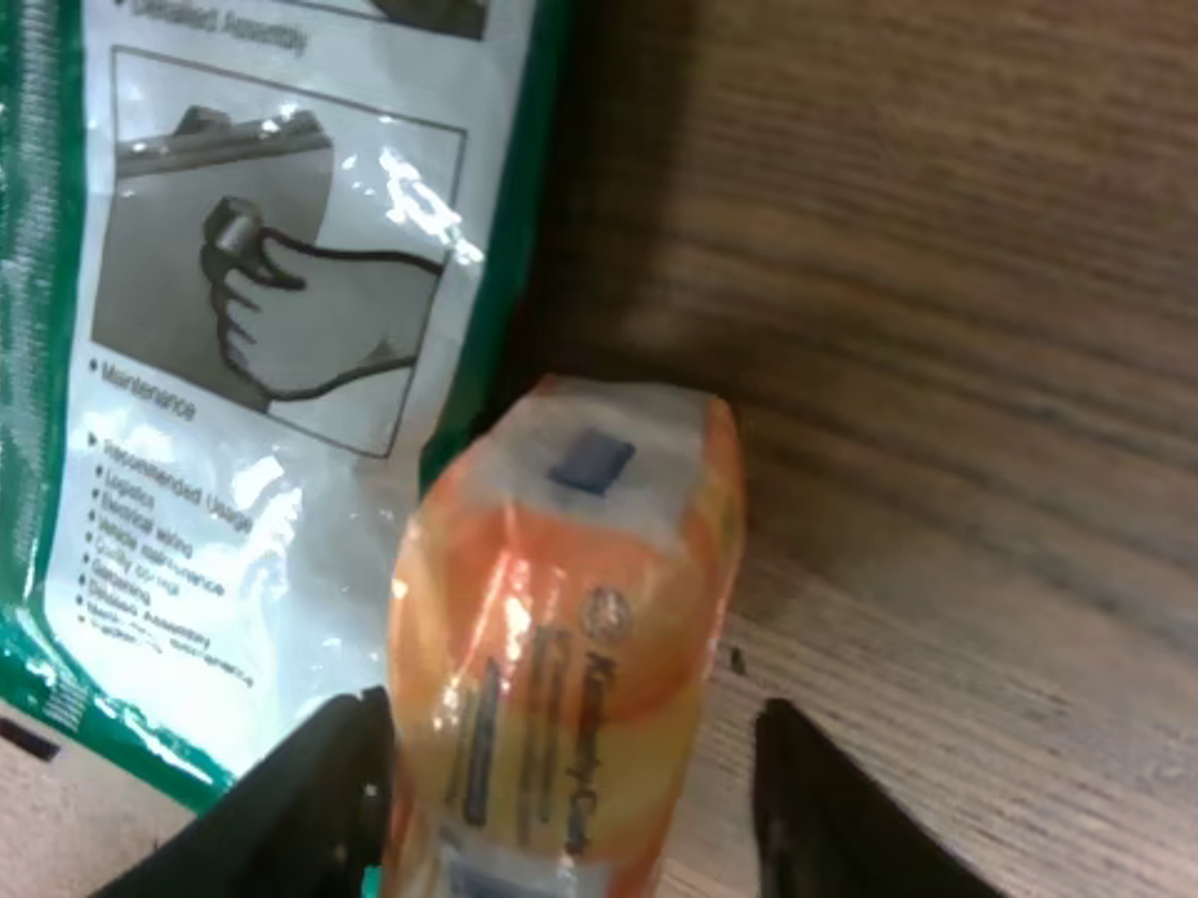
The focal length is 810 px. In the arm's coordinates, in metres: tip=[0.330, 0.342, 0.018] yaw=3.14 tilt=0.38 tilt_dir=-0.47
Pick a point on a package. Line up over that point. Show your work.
Package: pixel (575, 532)
Where the gripper would land: (547, 743)
Gap right in the picture ~ 0.007 m
Gap up in the picture ~ 0.032 m
Picture right, in the arm's axes = (cos(yaw), sin(yaw)) = (cos(3.14), sin(3.14)) = (-1.000, 0.002)
Picture up, in the arm's axes = (-sin(yaw), cos(yaw)) = (-0.002, -1.000)
Move = gap right * picture right + gap up * picture up = 0.007 * (-1.000, 0.002) + 0.032 * (-0.002, -1.000) = (-0.007, -0.032) m
Target = tip + move = (0.330, 0.342) + (-0.007, -0.032) = (0.323, 0.310) m
Distance to move = sqrt((-0.007)**2 + (-0.032)**2) = 0.033 m
Lined up to begin with (within 0.02 m)? 0.033 >= 0.02, so no
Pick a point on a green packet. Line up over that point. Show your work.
Green packet: pixel (175, 200)
Where the gripper would land: (547, 743)
Gap right in the picture ~ -0.053 m
Gap up in the picture ~ 0.062 m
Picture right, in the arm's axes = (cos(yaw), sin(yaw)) = (cos(3.14), sin(3.14)) = (-1.000, 0.002)
Picture up, in the arm's axes = (-sin(yaw), cos(yaw)) = (-0.002, -1.000)
Move = gap right * picture right + gap up * picture up = -0.053 * (-1.000, 0.002) + 0.062 * (-0.002, -1.000) = (0.053, -0.062) m
Target = tip + move = (0.330, 0.342) + (0.053, -0.062) = (0.383, 0.280) m
Distance to move = sqrt(0.053**2 + (-0.062)**2) = 0.082 m
Lined up to begin with (within 0.02 m)? 0.082 >= 0.02, so no
